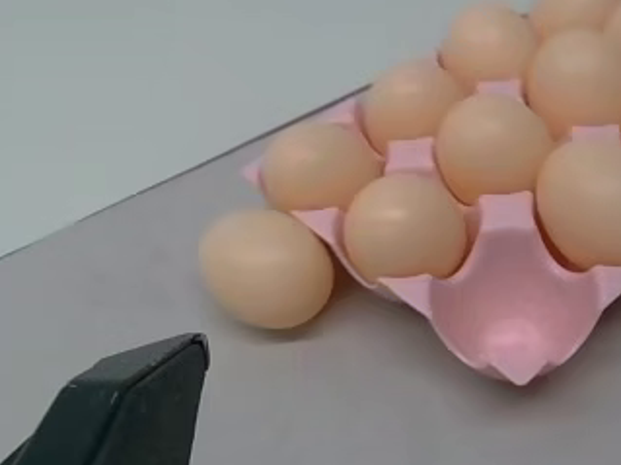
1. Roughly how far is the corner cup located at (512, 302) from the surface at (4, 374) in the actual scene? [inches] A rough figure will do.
Estimated: 7 in.
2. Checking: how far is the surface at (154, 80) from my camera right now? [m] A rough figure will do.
0.40 m or so.
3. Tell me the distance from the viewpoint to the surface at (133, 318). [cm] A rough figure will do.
About 27 cm.
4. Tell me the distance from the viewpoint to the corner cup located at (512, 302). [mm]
Maybe 229 mm.
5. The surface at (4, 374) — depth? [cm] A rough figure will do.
Looks like 26 cm.
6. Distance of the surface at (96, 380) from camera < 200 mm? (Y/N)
Y.
